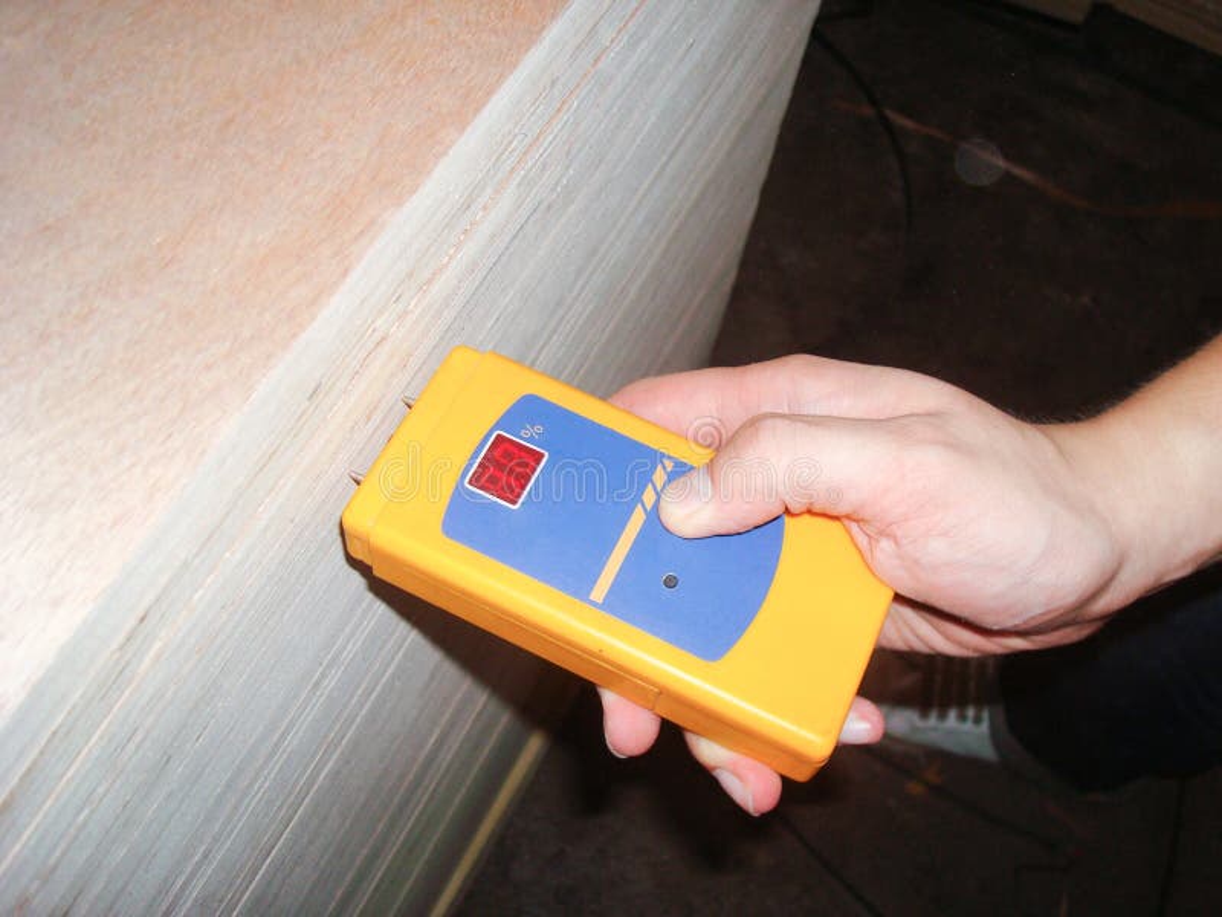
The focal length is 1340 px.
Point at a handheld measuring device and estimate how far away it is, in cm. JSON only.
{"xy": [608, 563], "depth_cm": 33.1}
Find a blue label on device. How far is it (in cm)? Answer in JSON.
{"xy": [607, 529], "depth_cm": 33.5}
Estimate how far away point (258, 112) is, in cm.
29.8
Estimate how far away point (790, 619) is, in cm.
33.7
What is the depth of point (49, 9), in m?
0.302
